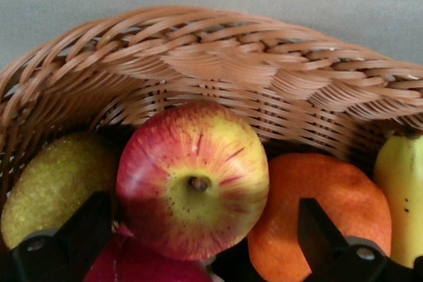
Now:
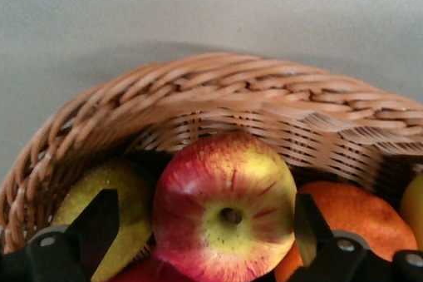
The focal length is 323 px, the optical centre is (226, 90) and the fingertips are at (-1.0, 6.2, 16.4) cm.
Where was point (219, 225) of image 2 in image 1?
[185, 193]
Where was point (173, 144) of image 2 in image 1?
[139, 117]
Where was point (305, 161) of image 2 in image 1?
[277, 132]
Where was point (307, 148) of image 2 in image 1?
[277, 118]
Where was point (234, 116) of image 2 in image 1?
[200, 86]
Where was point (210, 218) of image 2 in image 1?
[175, 185]
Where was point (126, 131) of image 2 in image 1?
[85, 100]
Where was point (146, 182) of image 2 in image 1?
[113, 154]
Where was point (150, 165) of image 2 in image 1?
[116, 138]
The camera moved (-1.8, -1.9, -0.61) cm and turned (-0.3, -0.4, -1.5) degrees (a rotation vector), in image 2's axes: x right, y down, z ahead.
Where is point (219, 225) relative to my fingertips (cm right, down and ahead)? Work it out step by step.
Match in image 1: (185, 193)
Lens distortion: small
Corrected for the turn = (185, 193) rotated by (0.3, 0.4, 1.5) degrees = (185, 190)
Shift in y = 190 - 225 = -35 px
Pixels from centre = 190 - 90 = 100 px
Depth = (focal length × move down - pixels from centre × move ahead) / shift = (323 × (-1.9) - 100 × (-0.61)) / (-35) = (-613.7 - (-61)) / (-35) = -552.7 / (-35) = 15.8 cm
Right of the camera = (x - centre x) × depth / focal length = (219 - 226) × 15.8 / 323 = -0.3 cm
Down from the camera = (y - centre y) × depth / focal length = (225 - 90) × 15.8 / 323 = 6.6 cm
From the fingertips = (right, down, depth) - fingertips = (-0.3, 6.6, 15.8) - (-1.0, 6.2, 16.4) = (0.7, 0.4, -0.6) cm
Would the fingertips close on that exact spot? yes
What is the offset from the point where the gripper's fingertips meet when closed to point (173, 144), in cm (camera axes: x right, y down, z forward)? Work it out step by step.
Match in image 1: (139, 117)
Lens distortion: small
Corrected for the turn = (139, 117) rotated by (0.3, 0.4, 1.5) degrees = (141, 113)
Shift in x = 141 - 173 = -32 px
Pixels from centre = 141 - 226 = -85 px
Depth = (focal length × move right - pixels from centre × move ahead) / shift = (323 × (-1.8) - (-85) × (-0.61)) / (-32) = (-581.4 - 51.85) / (-32) = -633.25 / (-32) = 19.8 cm
Right of the camera = (x - centre x) × depth / focal length = (173 - 226) × 19.8 / 323 = -3.2 cm
Down from the camera = (y - centre y) × depth / focal length = (144 - 90) × 19.8 / 323 = 3.3 cm
From the fingertips = (right, down, depth) - fingertips = (-3.2, 3.3, 19.8) - (-1.0, 6.2, 16.4) = (-2.2, -2.9, 3.4) cm
Would the fingertips close on that exact spot? no
